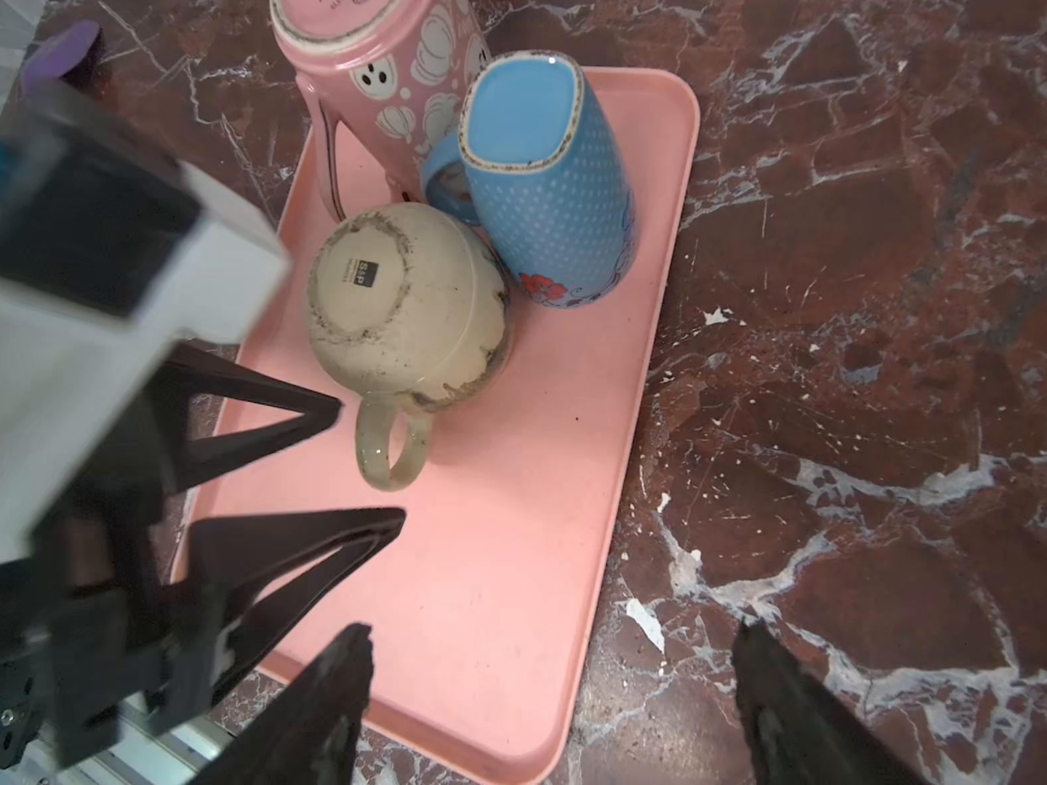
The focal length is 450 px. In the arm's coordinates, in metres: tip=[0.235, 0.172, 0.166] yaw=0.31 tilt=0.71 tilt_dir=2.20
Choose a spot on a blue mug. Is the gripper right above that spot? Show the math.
Blue mug: at (531, 144)
Where the gripper would land: (617, 547)
Gap right in the image ≈ -0.016 m
Gap up in the image ≈ 0.150 m
Image right, in the arm's axes = (cos(yaw), sin(yaw)) = (cos(0.31), sin(0.31)) = (0.952, 0.305)
Image up, in the arm's axes = (-sin(yaw), cos(yaw)) = (-0.305, 0.952)
Move = gap right * image right + gap up * image up = -0.016 * (0.952, 0.305) + 0.150 * (-0.305, 0.952) = (-0.061, 0.138) m
Target = tip + move = (0.235, 0.172) + (-0.061, 0.138) = (0.174, 0.310) m
Length of the move = sqrt((-0.061)^2 + 0.138^2) = 0.151 m
Lined up (within 0.02 m)? 0.151 >= 0.02, so no
